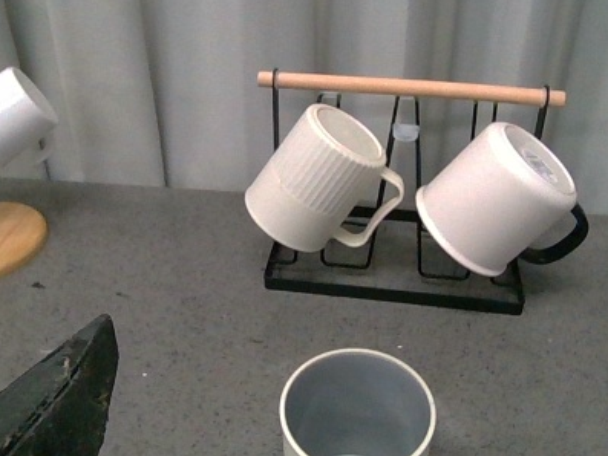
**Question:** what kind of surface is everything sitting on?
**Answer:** It's a flat, dark grey surface with small specks.

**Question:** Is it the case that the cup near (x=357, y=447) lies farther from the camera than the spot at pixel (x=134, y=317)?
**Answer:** no

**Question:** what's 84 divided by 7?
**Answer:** 84 divided by 7 is 12.

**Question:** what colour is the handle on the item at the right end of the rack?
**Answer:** black

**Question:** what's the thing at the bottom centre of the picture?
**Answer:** a white mug or cup

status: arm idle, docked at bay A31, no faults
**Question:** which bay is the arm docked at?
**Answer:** The arm is docked at bay A31.

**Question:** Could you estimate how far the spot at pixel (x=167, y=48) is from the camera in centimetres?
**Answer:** roughly 62.1 centimetres

